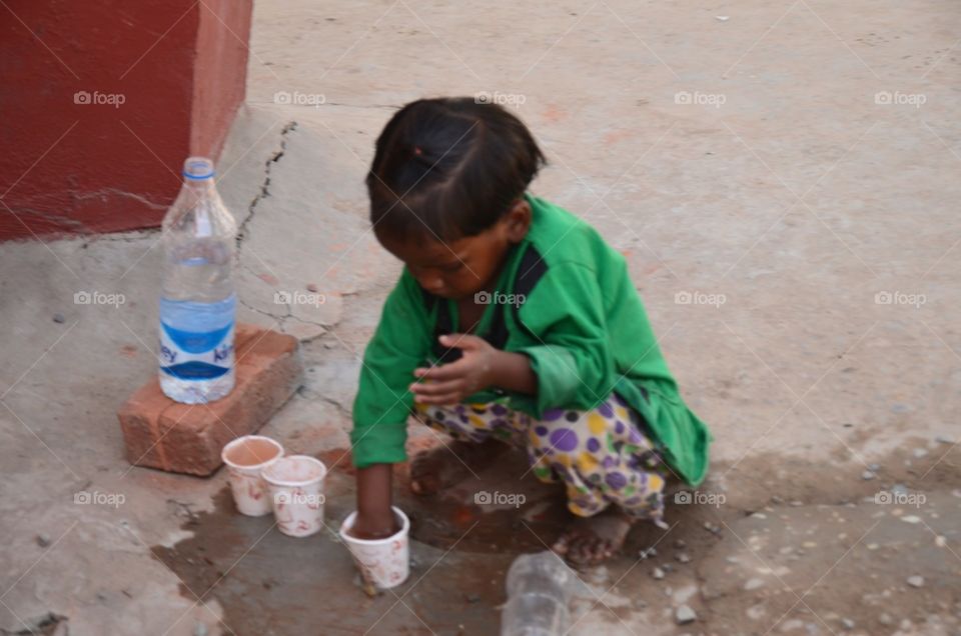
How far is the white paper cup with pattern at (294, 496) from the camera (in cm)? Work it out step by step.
Edges: (294, 454), (294, 537)
True size ≈ 20.5 cm
Size in pixels = 537 - 454 = 83 px
Focal length ≈ 1190 px
Distance = focal length · true size / size in pixels = 1190 · 20.5 / 83 = 293.9 cm
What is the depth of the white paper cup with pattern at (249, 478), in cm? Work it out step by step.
Edges: (252, 434), (252, 516)
True size ≈ 20.9 cm
Size in pixels = 516 - 434 = 82 px
Distance = focal length · true size / size in pixels = 1190 · 20.9 / 82 = 303.3 cm
